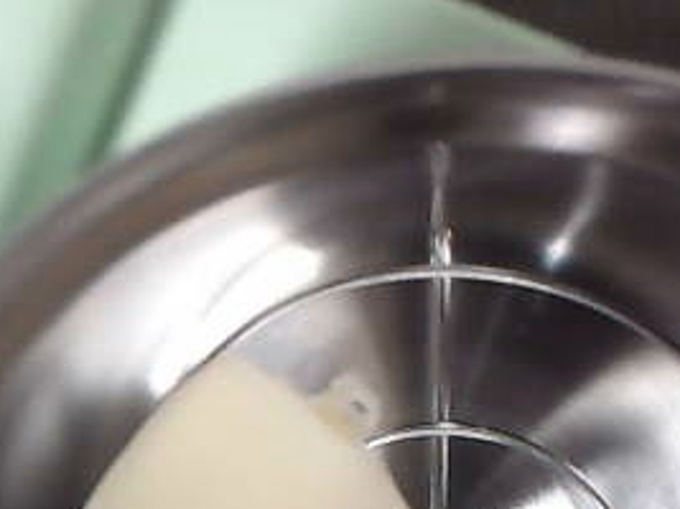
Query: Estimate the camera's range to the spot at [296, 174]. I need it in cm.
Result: 15.4 cm.
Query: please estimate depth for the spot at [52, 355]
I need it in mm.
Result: 147 mm.
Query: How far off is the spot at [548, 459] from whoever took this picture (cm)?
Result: 17.8 cm.
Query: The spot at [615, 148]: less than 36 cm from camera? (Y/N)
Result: Y.
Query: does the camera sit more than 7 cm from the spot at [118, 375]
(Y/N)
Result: Y.
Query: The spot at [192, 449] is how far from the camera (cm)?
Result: 10.4 cm.
